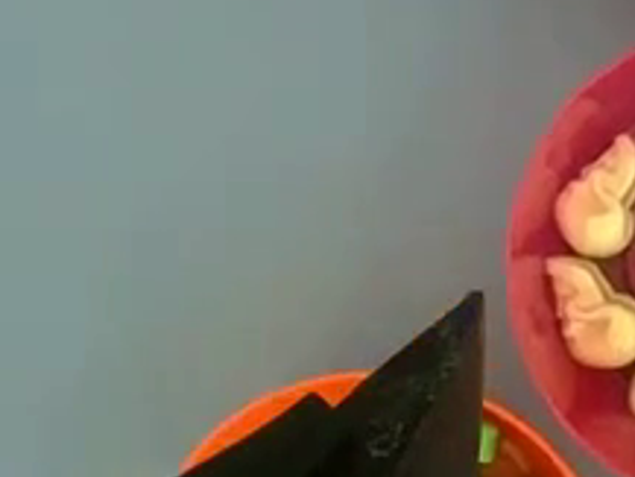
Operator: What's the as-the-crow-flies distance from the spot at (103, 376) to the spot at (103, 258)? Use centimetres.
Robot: About 3.5 centimetres.
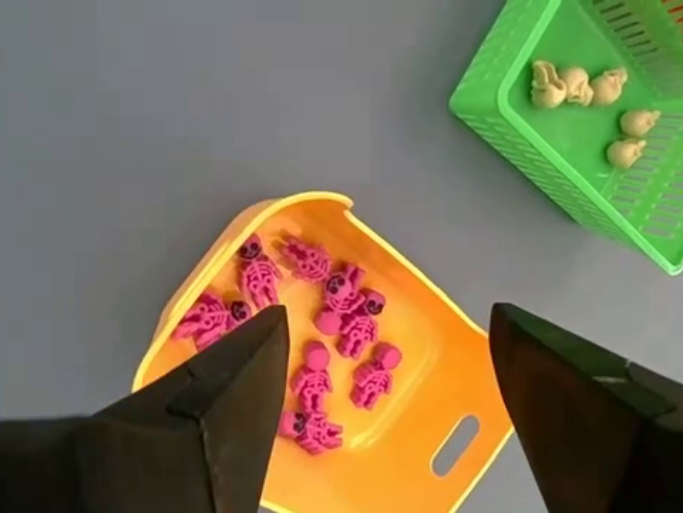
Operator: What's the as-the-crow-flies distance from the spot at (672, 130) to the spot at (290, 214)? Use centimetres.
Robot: About 23.2 centimetres.
